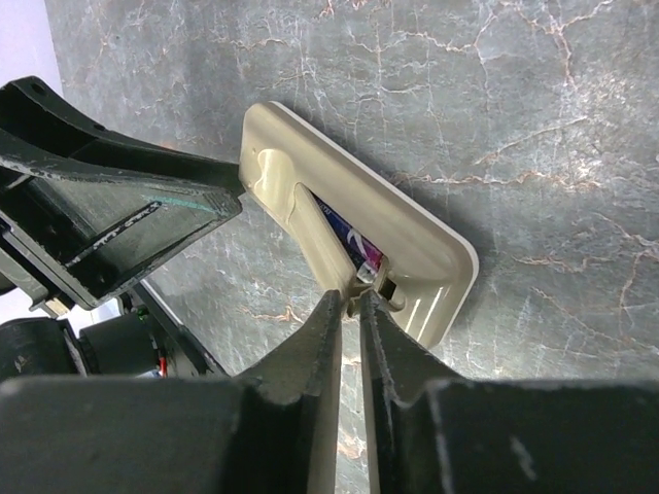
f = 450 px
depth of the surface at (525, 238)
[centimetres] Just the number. 13.5
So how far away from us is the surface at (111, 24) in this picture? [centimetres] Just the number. 34.9
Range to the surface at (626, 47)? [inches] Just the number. 4.0
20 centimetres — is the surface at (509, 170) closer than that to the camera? Yes.
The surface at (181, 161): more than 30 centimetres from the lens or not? No.
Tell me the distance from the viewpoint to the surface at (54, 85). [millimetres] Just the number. 535
